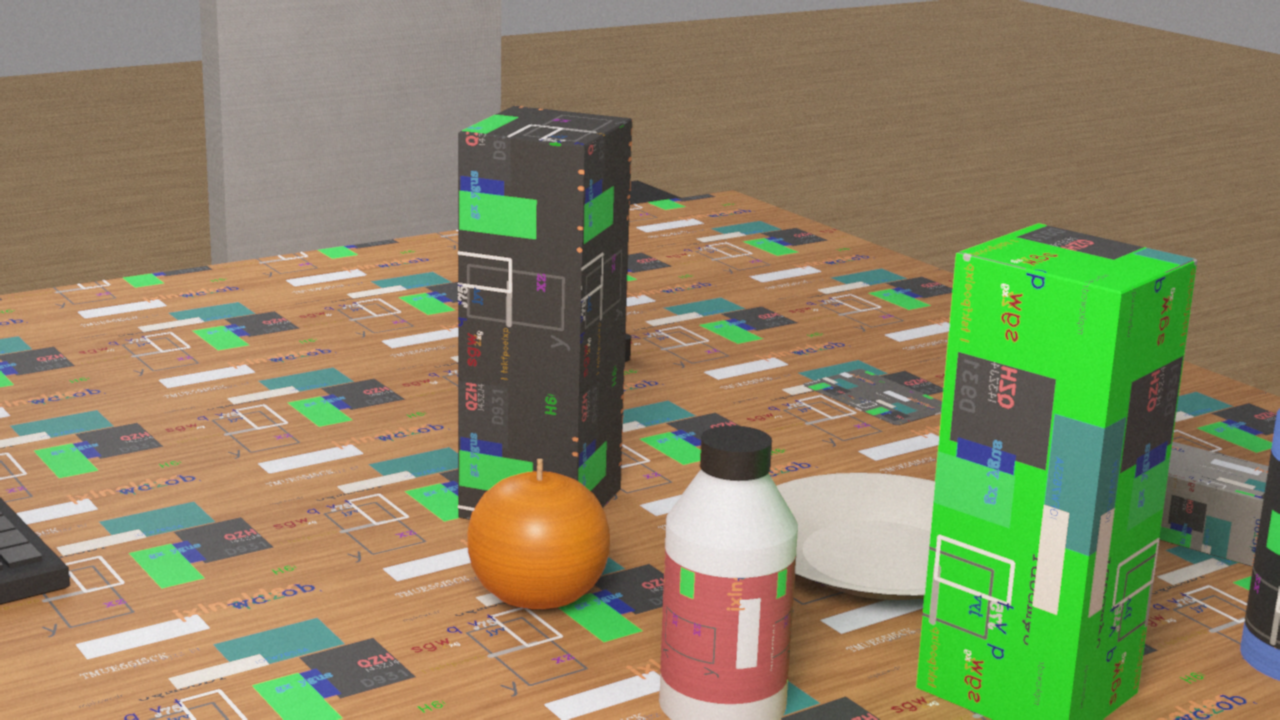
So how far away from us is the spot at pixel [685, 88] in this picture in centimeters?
532.2

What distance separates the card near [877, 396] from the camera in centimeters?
119.8

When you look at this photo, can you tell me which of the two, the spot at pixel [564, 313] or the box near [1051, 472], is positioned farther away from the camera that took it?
spot at pixel [564, 313]

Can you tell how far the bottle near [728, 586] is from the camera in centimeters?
78.1

